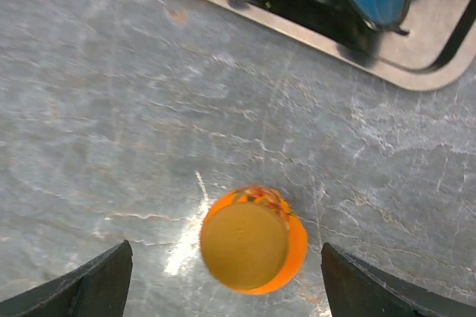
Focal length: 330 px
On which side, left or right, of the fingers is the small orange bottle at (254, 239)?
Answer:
right
